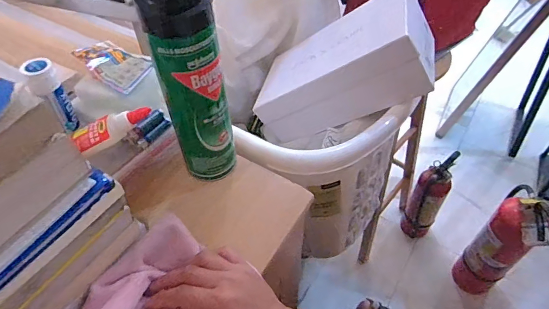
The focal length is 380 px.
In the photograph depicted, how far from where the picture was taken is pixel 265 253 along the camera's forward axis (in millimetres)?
408

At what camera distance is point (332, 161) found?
57.5cm

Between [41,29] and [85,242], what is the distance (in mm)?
969

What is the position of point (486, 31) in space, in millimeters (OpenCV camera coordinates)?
(1411, -819, 2498)

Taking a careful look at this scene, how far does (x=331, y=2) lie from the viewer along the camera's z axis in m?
0.784

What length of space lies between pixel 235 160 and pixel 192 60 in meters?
0.171

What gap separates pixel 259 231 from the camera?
0.425 meters

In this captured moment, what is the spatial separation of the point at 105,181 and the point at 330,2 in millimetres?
630

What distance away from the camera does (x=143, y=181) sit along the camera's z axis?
0.448 meters

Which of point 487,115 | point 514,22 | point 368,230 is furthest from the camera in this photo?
point 514,22

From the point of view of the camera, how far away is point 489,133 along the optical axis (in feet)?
5.793

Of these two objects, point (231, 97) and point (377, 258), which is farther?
point (377, 258)

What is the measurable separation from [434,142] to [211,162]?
1658 mm

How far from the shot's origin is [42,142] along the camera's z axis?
0.262 meters

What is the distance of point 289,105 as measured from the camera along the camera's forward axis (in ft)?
2.220

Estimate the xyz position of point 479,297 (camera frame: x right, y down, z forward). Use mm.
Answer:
(710, 496, 1302)

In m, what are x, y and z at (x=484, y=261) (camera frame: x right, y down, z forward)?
(0.669, 0.341, 1.198)

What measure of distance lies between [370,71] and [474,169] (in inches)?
52.12

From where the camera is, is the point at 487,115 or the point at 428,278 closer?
the point at 428,278

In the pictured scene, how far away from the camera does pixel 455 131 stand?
179.3 cm

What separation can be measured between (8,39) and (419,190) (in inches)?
52.94

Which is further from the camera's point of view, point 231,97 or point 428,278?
point 428,278

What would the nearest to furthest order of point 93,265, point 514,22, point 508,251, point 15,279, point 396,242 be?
point 15,279 < point 93,265 < point 508,251 < point 396,242 < point 514,22
